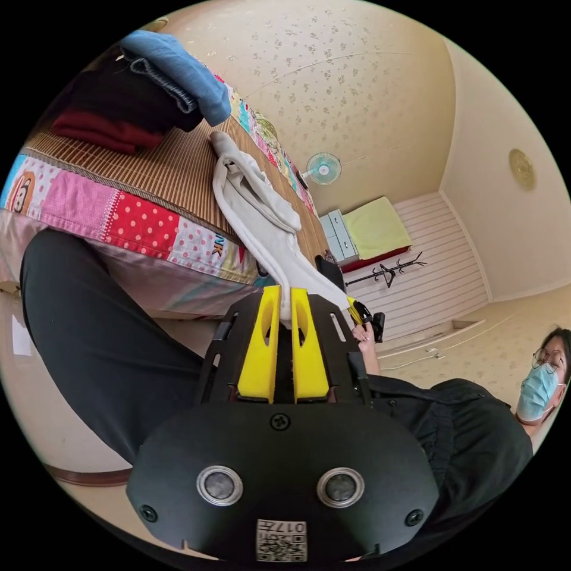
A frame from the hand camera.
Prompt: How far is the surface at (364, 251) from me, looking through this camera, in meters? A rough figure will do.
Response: 2.9 metres

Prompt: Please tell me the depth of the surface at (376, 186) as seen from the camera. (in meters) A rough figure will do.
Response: 2.6 metres

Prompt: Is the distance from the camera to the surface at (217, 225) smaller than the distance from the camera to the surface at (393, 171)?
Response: yes

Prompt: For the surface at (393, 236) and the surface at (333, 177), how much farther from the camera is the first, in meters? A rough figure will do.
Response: 0.8 metres

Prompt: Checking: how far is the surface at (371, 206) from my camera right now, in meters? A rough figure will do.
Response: 2.9 metres

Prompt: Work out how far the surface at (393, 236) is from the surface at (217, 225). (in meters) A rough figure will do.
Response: 3.3 metres

